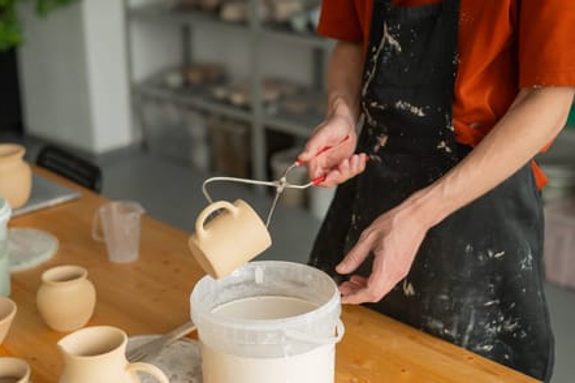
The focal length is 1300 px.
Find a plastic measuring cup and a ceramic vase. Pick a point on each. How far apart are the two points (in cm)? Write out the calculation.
Plastic measuring cup: pixel (119, 229), depth ~ 223.1 cm
Ceramic vase: pixel (65, 297), depth ~ 197.0 cm
Difference across the image ~ 10.5 cm
Depth difference = 223.1 - 197.0 = 26.1 cm
Total distance = sqrt(difference across the image**2 + depth difference**2) = sqrt(10.5**2 + 26.1**2) = 28.1 cm
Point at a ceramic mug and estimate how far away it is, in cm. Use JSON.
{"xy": [228, 237], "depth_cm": 177.5}
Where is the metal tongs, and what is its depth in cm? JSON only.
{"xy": [273, 184], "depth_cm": 187.5}
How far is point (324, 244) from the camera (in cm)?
224.5
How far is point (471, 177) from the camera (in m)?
1.892
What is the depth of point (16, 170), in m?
2.461
